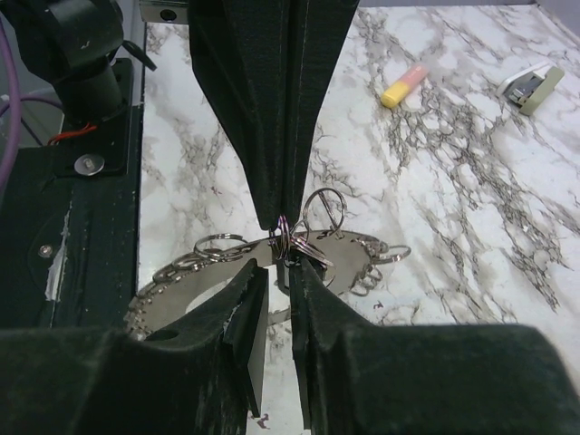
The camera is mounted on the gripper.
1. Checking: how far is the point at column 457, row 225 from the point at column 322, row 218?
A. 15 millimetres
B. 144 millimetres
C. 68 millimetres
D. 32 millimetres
B. 144 millimetres
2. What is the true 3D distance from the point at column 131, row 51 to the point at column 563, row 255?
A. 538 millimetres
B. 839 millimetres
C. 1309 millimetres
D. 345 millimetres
A. 538 millimetres
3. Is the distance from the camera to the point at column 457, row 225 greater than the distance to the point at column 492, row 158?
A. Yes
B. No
B. No
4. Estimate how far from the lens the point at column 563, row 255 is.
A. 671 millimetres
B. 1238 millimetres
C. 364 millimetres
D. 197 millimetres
C. 364 millimetres
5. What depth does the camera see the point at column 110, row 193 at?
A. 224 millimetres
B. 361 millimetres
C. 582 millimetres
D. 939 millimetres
B. 361 millimetres
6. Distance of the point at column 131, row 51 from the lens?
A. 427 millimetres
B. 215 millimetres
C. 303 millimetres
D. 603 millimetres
A. 427 millimetres
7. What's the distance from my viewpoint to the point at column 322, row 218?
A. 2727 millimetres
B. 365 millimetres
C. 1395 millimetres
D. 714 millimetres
B. 365 millimetres
